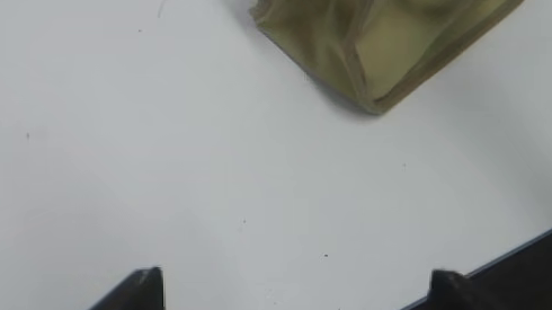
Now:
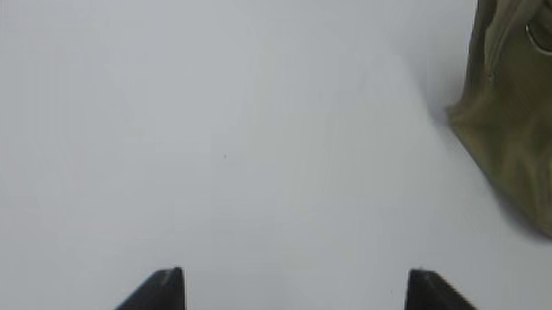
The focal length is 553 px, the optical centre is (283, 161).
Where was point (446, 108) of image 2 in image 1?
[250, 11]
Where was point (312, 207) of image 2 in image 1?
[141, 155]
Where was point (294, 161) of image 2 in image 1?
[107, 110]
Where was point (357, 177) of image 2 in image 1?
[180, 108]
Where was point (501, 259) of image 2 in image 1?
[337, 149]
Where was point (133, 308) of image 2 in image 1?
on the gripper
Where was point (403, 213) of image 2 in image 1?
[236, 132]
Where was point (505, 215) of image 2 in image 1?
[330, 105]
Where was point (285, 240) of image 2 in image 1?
[122, 199]
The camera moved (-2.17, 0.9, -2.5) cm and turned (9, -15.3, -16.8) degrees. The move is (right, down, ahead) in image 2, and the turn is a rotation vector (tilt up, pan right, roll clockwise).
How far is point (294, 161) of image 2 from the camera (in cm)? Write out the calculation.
Same point in image 1: (107, 110)
Lens distortion: small
Corrected for the turn = (107, 110) rotated by (-9, 15.3, 16.8) degrees = (268, 171)
Shift in x = 268 - 294 = -26 px
Pixels from centre = 268 - 283 = -15 px
Depth = (focal length * move right - pixels from centre * move ahead) / shift = (553 * (-2.17) - (-15) * (-2.5)) / (-26) = (-1200.01 - 37.5) / (-26) = -1237.51 / (-26) = 47.6 cm
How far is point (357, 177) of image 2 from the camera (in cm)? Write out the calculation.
Same point in image 1: (180, 108)
Lens distortion: small
Corrected for the turn = (180, 108) rotated by (-9, 15.3, 16.8) degrees = (334, 189)
Shift in x = 334 - 357 = -23 px
Pixels from centre = 334 - 283 = 51 px
Depth = (focal length * move right - pixels from centre * move ahead) / shift = (553 * (-2.17) - 51 * (-2.5)) / (-23) = (-1200.01 - (-127.5)) / (-23) = -1072.51 / (-23) = 46.6 cm
